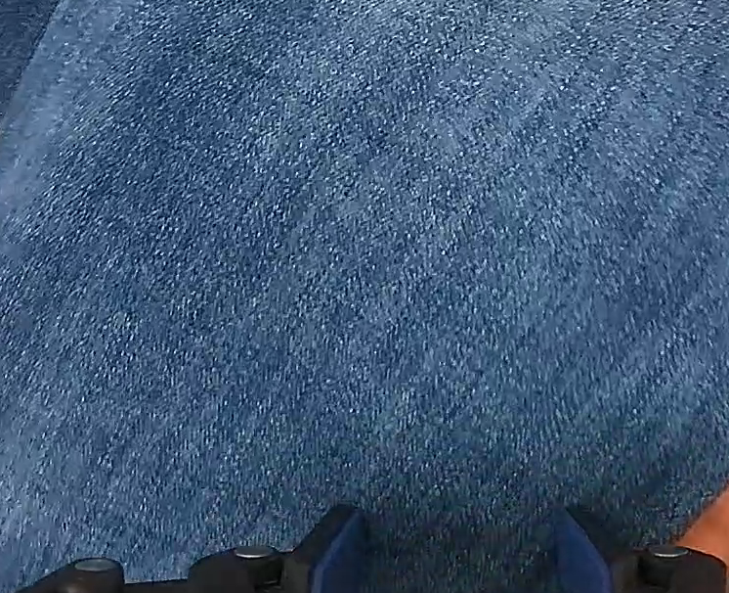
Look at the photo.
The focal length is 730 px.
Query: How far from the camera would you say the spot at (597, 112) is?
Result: 133 mm
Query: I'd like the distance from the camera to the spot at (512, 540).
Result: 134 mm
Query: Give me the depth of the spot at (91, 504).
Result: 151 mm
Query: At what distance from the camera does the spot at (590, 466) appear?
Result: 131 mm
